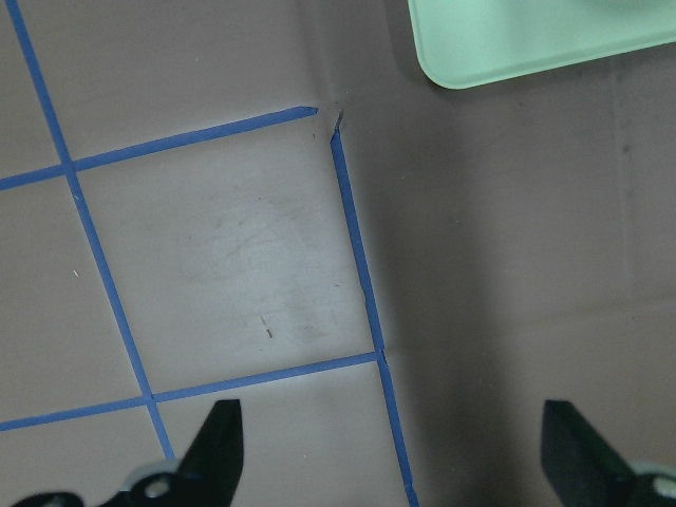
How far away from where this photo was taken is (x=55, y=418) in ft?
1.66

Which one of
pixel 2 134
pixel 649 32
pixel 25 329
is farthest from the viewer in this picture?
pixel 25 329

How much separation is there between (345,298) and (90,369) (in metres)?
0.27

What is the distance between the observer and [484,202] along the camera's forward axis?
0.44 meters

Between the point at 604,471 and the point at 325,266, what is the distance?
1.180 feet

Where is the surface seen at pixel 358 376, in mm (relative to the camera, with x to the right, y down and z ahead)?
(18, 120, 487)

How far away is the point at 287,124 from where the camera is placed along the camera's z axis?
43.0cm

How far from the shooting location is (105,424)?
1.661 feet

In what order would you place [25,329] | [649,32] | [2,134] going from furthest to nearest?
[25,329], [2,134], [649,32]

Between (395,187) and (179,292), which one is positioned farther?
(179,292)

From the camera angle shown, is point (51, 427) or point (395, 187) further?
point (51, 427)

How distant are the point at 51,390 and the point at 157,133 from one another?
0.29 meters

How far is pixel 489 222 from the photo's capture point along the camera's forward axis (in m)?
0.45

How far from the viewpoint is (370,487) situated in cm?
51.7

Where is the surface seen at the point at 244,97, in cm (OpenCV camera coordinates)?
(-8.4, -13.7, 42.6)

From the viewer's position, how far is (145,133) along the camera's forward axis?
1.427 ft

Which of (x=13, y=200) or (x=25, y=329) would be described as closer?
(x=13, y=200)

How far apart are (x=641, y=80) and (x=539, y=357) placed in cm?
26.3

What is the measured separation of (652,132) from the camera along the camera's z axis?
42.4cm

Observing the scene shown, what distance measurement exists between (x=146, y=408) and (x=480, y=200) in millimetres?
389

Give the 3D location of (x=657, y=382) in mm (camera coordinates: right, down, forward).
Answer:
(312, 126, 481)

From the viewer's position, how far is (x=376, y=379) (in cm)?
48.7

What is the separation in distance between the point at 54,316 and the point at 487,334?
1.385 ft
